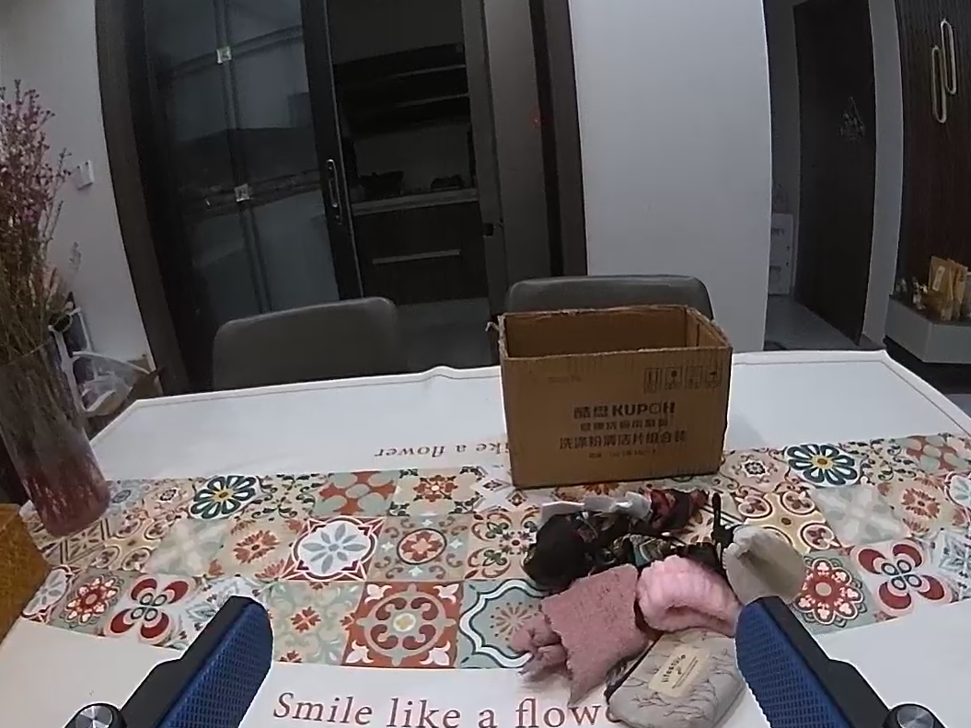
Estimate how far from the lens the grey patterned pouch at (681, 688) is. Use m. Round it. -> 0.35 m
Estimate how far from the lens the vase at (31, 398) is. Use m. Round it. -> 0.51 m
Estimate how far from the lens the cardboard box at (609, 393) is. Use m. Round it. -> 0.54 m
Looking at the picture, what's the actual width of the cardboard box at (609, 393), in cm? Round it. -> 23 cm
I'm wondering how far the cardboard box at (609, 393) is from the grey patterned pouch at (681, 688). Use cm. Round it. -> 29 cm
